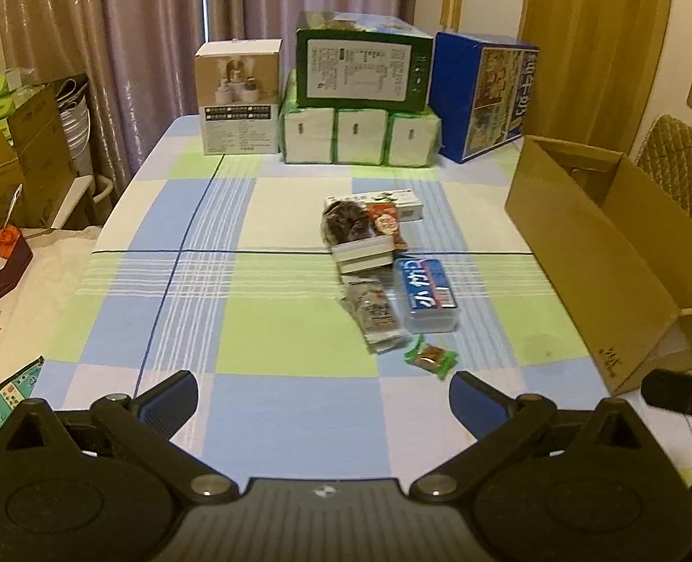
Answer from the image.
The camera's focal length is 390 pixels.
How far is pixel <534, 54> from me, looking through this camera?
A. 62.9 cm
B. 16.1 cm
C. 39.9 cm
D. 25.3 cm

A

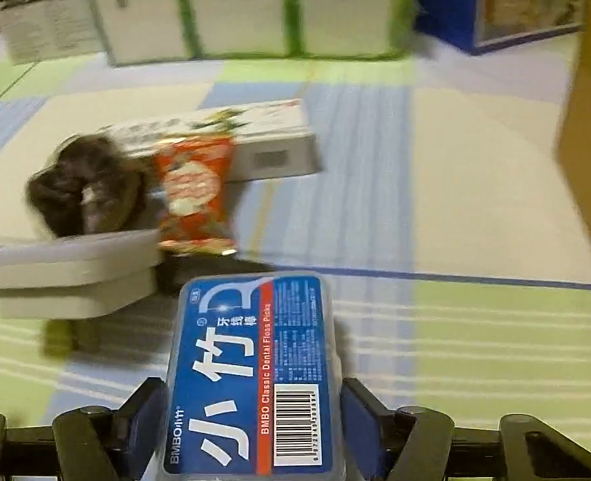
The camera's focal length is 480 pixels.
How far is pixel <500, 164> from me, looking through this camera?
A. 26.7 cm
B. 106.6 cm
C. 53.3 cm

A

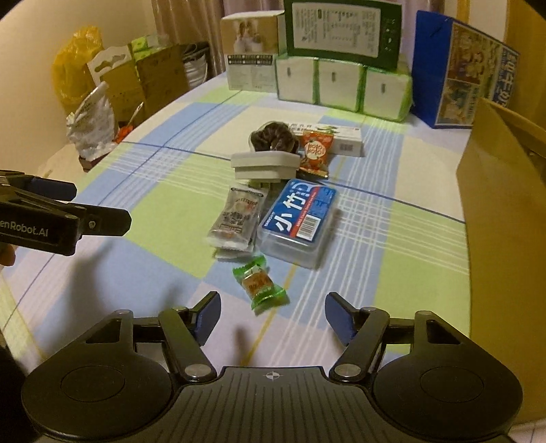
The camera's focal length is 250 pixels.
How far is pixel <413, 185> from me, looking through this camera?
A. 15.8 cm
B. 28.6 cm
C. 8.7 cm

B

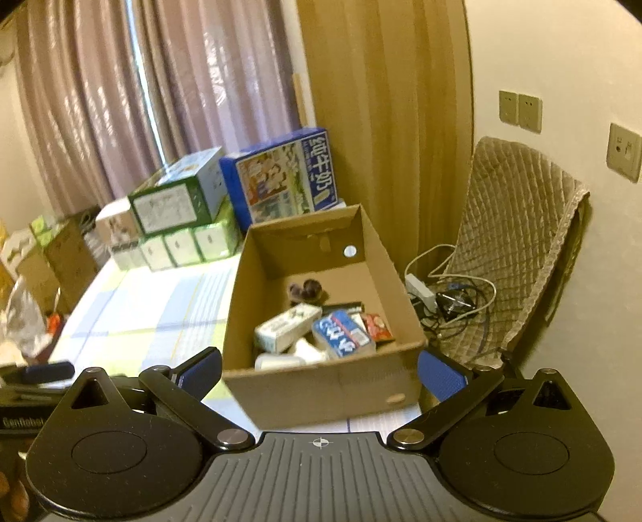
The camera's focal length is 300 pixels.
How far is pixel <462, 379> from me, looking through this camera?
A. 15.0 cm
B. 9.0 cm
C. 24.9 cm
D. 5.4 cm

B

